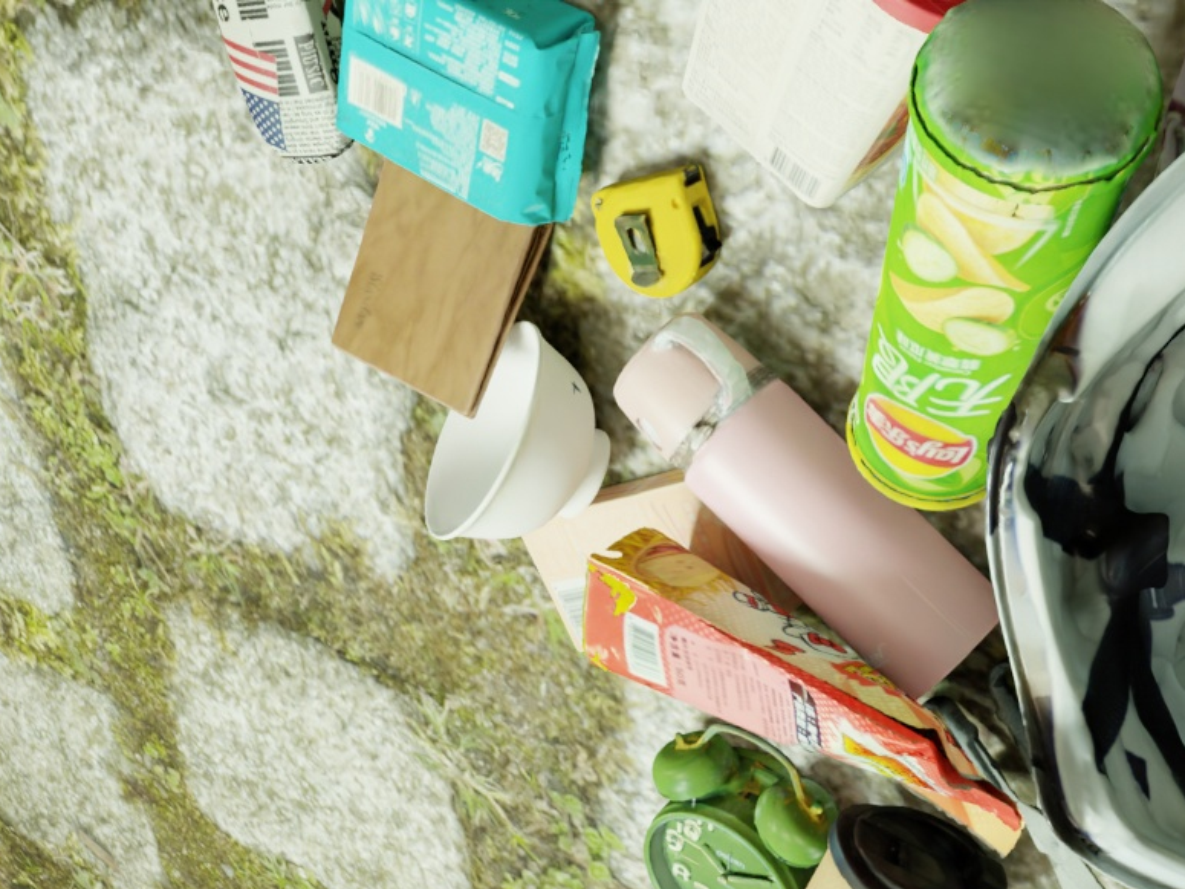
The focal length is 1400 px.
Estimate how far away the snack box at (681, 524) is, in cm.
74.2
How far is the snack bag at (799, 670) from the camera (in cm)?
62.8
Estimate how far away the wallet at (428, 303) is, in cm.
71.3
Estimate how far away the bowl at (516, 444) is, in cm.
71.9
